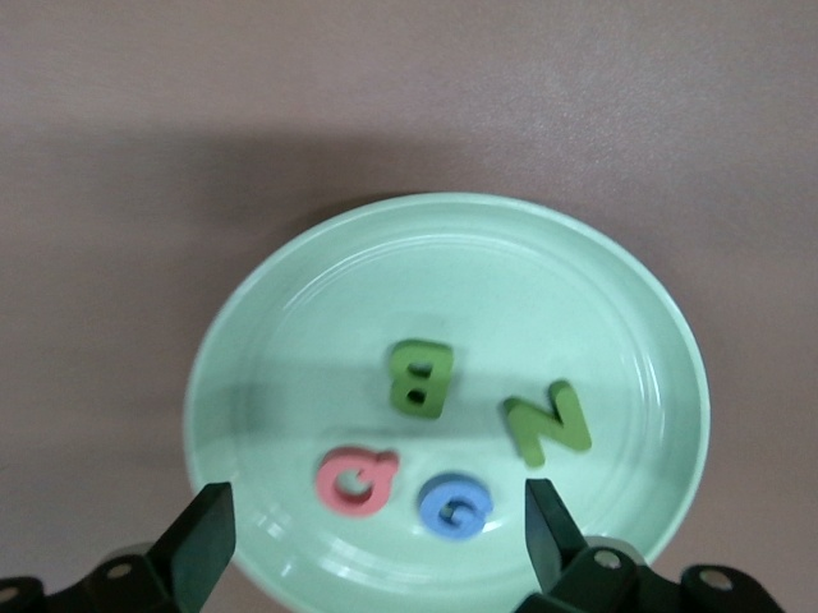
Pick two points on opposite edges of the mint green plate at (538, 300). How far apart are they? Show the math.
Real size ~ 19.0 cm
Edge pixels: (187, 402), (707, 402)
Apparent size = 707 - 187 = 520 px
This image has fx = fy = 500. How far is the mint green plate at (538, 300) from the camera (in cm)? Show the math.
Distance = focal length * real size / apparent size = 500 * 19.0 / 520 = 18.3 cm
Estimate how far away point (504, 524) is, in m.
0.222
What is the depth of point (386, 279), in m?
0.188
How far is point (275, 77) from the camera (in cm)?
17.3
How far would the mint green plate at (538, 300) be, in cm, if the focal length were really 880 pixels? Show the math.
Distance = focal length * real size / apparent size = 880 * 19.0 / 520 = 32.2 cm
